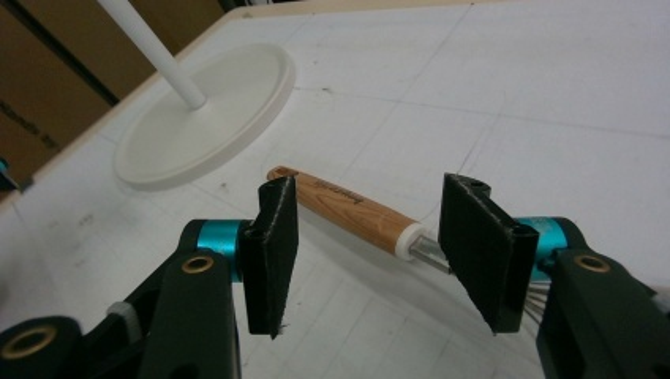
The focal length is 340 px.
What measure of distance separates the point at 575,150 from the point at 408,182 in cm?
8.5

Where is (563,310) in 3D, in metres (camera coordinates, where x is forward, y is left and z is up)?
(0.063, -0.042, -0.023)

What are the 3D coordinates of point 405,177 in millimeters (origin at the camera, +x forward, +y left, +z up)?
(203, -41, 7)

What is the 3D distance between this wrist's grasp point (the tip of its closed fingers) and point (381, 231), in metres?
0.05

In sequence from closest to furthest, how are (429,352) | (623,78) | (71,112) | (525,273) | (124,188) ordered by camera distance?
(525,273) < (429,352) < (623,78) < (124,188) < (71,112)

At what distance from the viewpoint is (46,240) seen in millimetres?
324

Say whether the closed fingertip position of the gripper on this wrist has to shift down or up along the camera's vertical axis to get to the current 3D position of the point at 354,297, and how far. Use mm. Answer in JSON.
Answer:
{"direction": "down", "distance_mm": 47}

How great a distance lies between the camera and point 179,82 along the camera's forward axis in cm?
32.7

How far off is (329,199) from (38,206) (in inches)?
14.93

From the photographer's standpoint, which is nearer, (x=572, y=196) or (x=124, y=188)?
(x=572, y=196)

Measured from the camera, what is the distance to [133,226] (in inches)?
11.10

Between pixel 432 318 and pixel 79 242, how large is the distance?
0.31m

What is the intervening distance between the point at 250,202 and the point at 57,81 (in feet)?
5.80

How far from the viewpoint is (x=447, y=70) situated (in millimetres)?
250

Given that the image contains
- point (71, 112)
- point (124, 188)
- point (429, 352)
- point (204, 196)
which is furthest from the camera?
point (71, 112)

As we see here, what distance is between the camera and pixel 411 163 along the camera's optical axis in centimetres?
20.8

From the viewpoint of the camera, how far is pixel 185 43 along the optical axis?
5.822 ft

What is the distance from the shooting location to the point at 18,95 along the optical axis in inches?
56.04

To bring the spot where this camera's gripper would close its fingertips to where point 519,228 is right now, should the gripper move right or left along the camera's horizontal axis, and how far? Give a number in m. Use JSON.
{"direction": "right", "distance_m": 0.030}

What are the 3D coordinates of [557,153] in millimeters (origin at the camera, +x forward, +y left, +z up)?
(174, -113, 18)

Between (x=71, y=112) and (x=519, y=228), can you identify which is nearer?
(x=519, y=228)

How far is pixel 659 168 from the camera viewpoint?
150 mm

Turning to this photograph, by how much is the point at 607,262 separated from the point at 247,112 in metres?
0.28

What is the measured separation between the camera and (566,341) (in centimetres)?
6.4

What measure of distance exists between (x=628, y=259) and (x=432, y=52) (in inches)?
7.78

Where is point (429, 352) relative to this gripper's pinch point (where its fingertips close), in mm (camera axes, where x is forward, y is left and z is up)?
(28, -30, -61)

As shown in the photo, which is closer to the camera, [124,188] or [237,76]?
[124,188]
